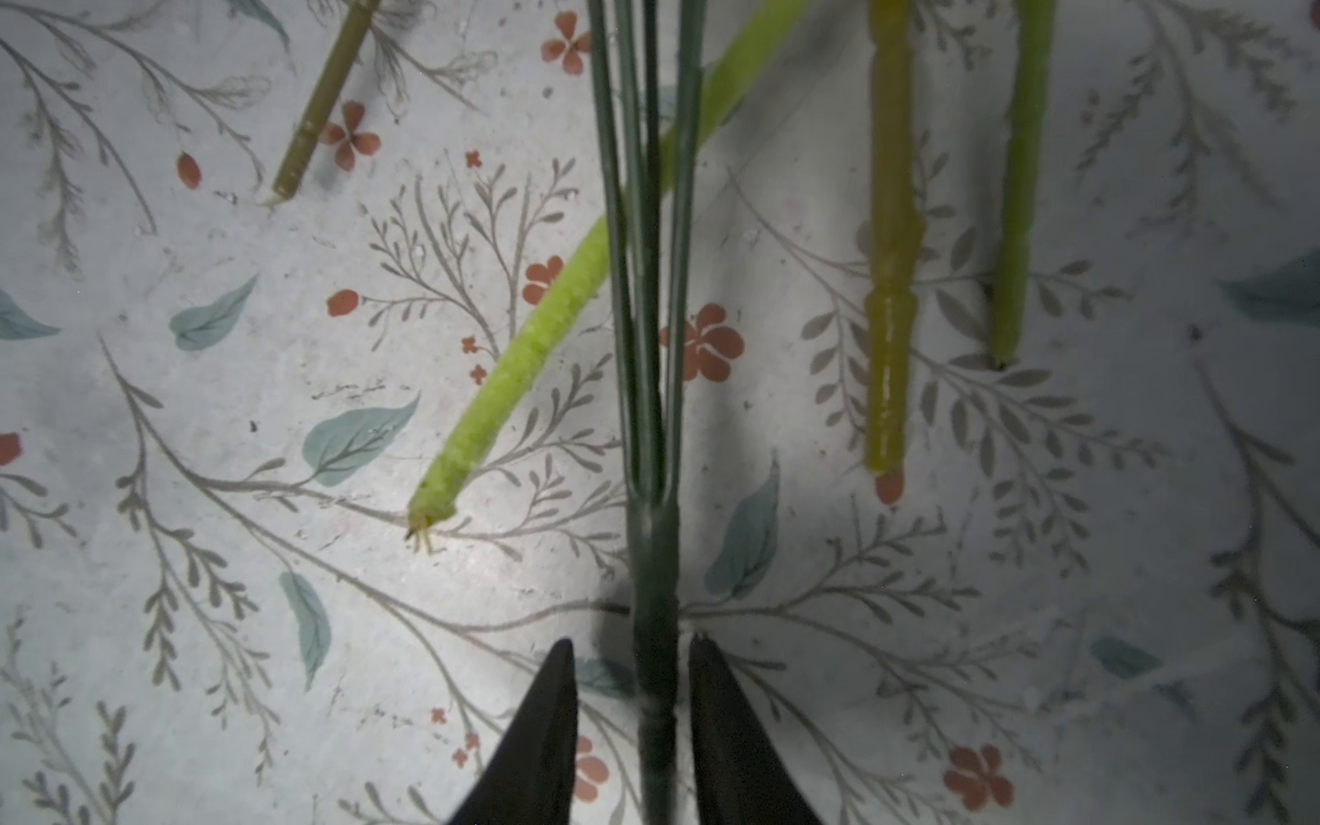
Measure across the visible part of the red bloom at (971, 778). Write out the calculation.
Actual size ≈ 1.1 cm
Opposite edges: (944, 782), (998, 775)
Size in the image = √((998 − 944)² + (782 − 775)²) = 54 px
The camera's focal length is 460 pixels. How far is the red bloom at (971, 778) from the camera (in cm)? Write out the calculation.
Depth = focal length × actual size / size in the image = 460 × 1.1 / 54 = 9.4 cm
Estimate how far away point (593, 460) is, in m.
0.10
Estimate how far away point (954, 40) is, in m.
0.09
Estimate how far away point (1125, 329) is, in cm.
9.3
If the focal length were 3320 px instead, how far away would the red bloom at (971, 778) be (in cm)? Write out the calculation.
Depth = focal length × actual size / size in the image = 3320 × 1.1 / 54 = 67.6 cm
